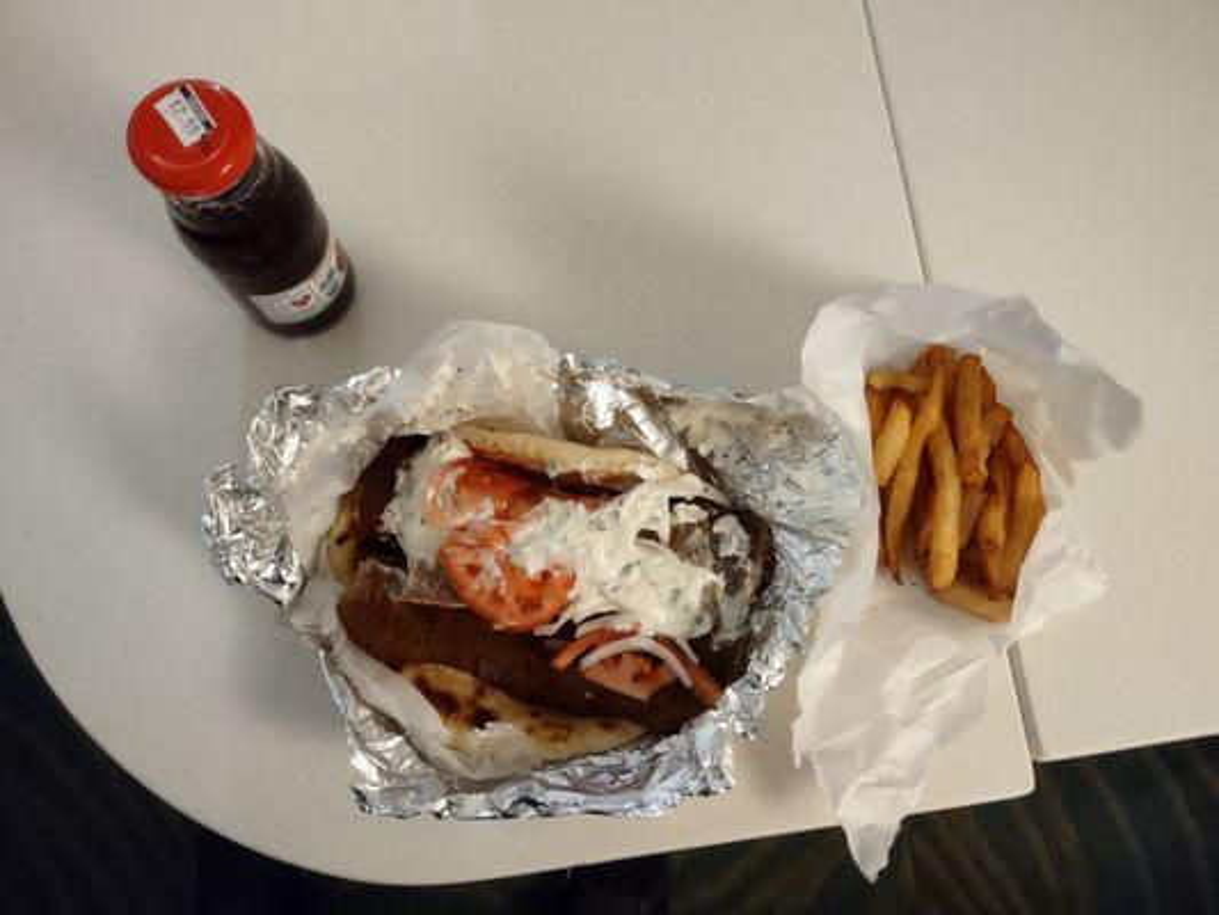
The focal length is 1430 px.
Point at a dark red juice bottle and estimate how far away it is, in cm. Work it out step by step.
Position in the image: (241, 207)
Opposite edges: (154, 90), (330, 323)
Apparent size = sqrt((330 - 154)**2 + (323 - 90)**2) = 292 px
Actual size ~ 11.7 cm
Distance from the camera = focal length * actual size / apparent size = 1430 * 11.7 / 292 = 57.3 cm
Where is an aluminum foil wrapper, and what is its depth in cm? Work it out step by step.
Position in the image: (570, 406)
Opposite edges: (204, 529), (840, 557)
Apparent size = sqrt((840 - 204)**2 + (557 - 529)**2) = 637 px
Actual size ~ 26.2 cm
Distance from the camera = focal length * actual size / apparent size = 1430 * 26.2 / 637 = 58.8 cm
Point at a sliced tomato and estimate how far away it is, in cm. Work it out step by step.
Position in the image: (502, 582)
Opposite edges: (442, 547), (559, 614)
Apparent size = sqrt((559 - 442)**2 + (614 - 547)**2) = 135 px
Actual size ~ 5.6 cm
Distance from the camera = focal length * actual size / apparent size = 1430 * 5.6 / 135 = 59.3 cm
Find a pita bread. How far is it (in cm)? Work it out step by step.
Position in the image: (511, 712)
Opposite edges: (401, 673), (630, 742)
Apparent size = sqrt((630 - 401)**2 + (742 - 673)**2) = 239 px
Actual size ~ 10.1 cm
Distance from the camera = focal length * actual size / apparent size = 1430 * 10.1 / 239 = 60.4 cm
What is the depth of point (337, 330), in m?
0.67
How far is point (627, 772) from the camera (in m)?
0.57
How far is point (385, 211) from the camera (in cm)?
69.3
